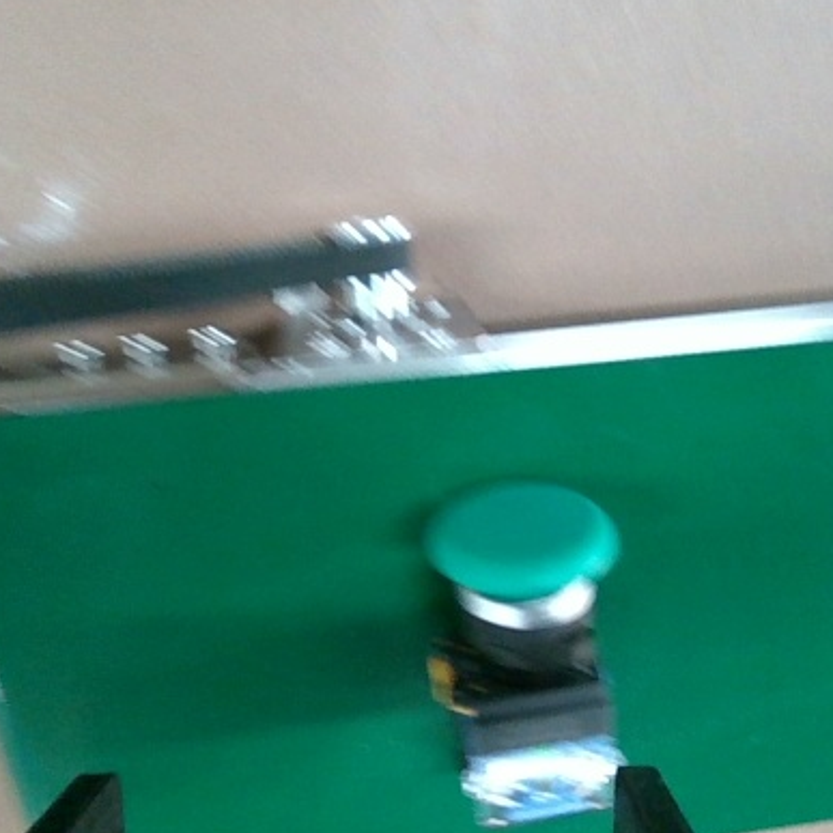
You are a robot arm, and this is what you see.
> Which side would I find the green-capped button @ [521, 562] on relative to my fingers, left or right?
right
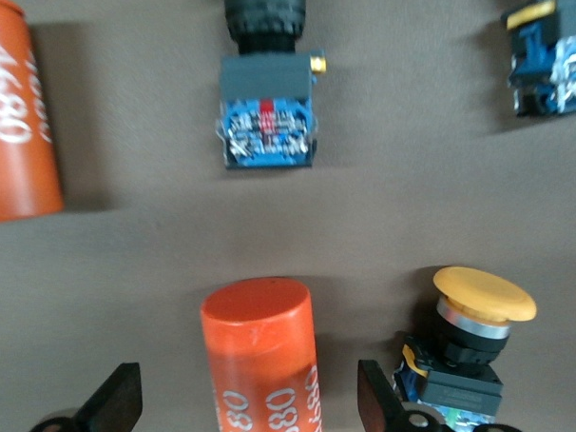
> Which side would I find the yellow-capped button @ [471, 343] on relative to my fingers, left or right?
right
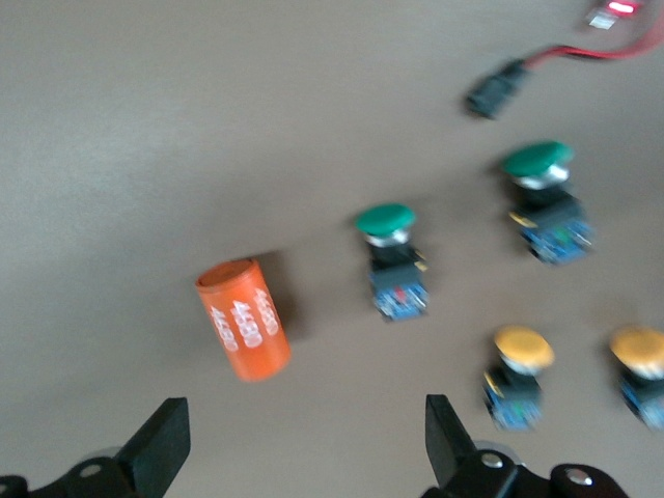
> Which side would I find the orange cylinder @ [244, 319] on relative to my fingers, left or right?
left
